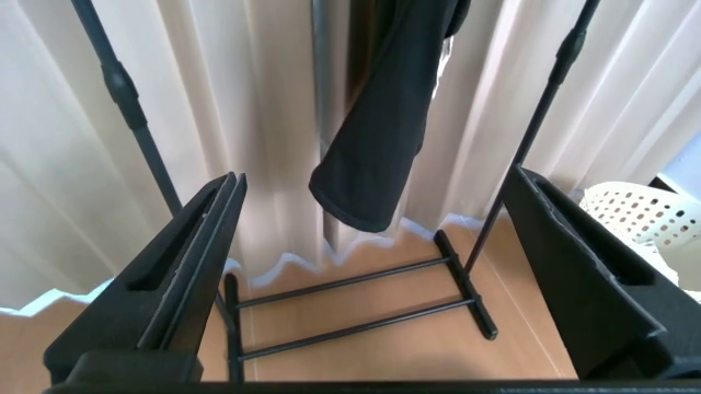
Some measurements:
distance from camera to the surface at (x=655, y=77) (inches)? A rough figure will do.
41
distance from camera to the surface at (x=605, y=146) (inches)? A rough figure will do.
49
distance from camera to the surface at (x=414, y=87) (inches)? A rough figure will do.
14
